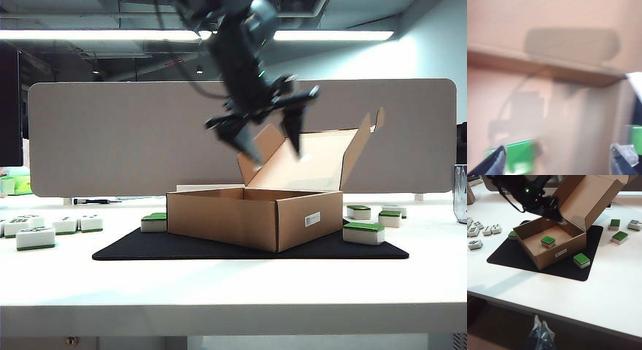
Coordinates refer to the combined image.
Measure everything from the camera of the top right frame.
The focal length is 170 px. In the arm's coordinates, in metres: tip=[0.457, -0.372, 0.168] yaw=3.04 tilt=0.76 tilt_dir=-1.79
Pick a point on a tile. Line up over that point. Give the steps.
Tile: pixel (520, 156)
Where the gripper would land: (554, 139)
Gap right in the picture ≈ -0.036 m
Gap up in the picture ≈ -0.016 m
Picture right, in the arm's axes = (cos(yaw), sin(yaw)) = (cos(3.04), sin(3.04)) = (-0.995, 0.101)
Picture up, in the arm's axes = (-sin(yaw), cos(yaw)) = (-0.101, -0.995)
Move = gap right * picture right + gap up * picture up = -0.036 * (-0.995, 0.101) + (-0.016) * (-0.101, -0.995) = (0.037, 0.012) m
Target = tip + move = (0.457, -0.372) + (0.037, 0.012) = (0.494, -0.360) m
Distance to move = sqrt(0.037^2 + 0.012^2) = 0.039 m
Lined up to begin with (within 0.02 m)? 0.039 >= 0.02, so no
